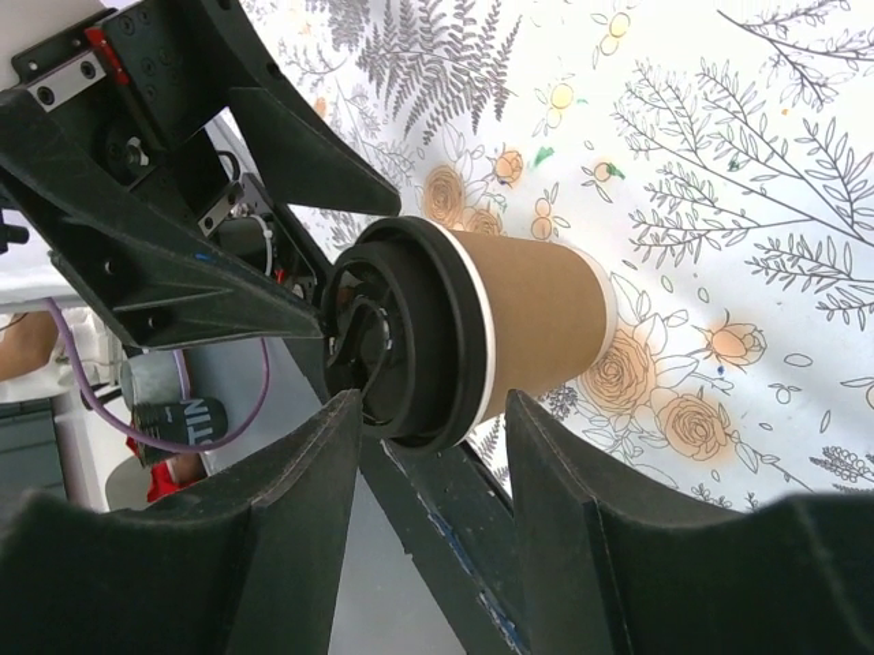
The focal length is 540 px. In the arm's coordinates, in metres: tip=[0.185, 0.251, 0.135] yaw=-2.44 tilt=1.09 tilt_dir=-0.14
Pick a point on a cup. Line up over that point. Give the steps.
Cup: at (444, 319)
Going straight down, the gripper lands at: (665, 353)
Gap right in the picture: about -0.019 m
Gap up in the picture: about 0.020 m
Picture right, in the arm's axes = (cos(yaw), sin(yaw)) = (cos(-2.44), sin(-2.44)) = (-0.764, -0.645)
Picture up, in the arm's axes = (-sin(yaw), cos(yaw)) = (0.645, -0.764)
Move = gap right * picture right + gap up * picture up = -0.019 * (-0.764, -0.645) + 0.020 * (0.645, -0.764) = (0.027, -0.003) m
New position = tip + move = (0.185, 0.251) + (0.027, -0.003) = (0.212, 0.248) m
Length of the move = sqrt(0.027^2 + (-0.003)^2) = 0.027 m
Lined up before moving (within 0.02 m)? 0.027 >= 0.02, so no
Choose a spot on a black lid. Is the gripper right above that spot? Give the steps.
Black lid: at (402, 310)
Going straight down, the gripper lands at: (665, 353)
Gap right in the picture: about -0.025 m
Gap up in the picture: about 0.023 m
Picture right, in the arm's axes = (cos(yaw), sin(yaw)) = (cos(-2.44), sin(-2.44)) = (-0.764, -0.645)
Picture up, in the arm's axes = (-sin(yaw), cos(yaw)) = (0.645, -0.764)
Move = gap right * picture right + gap up * picture up = -0.025 * (-0.764, -0.645) + 0.023 * (0.645, -0.764) = (0.034, -0.001) m
New position = tip + move = (0.185, 0.251) + (0.034, -0.001) = (0.219, 0.250) m
Length of the move = sqrt(0.034^2 + (-0.001)^2) = 0.034 m
Lined up (within 0.02 m)? 0.034 >= 0.02, so no
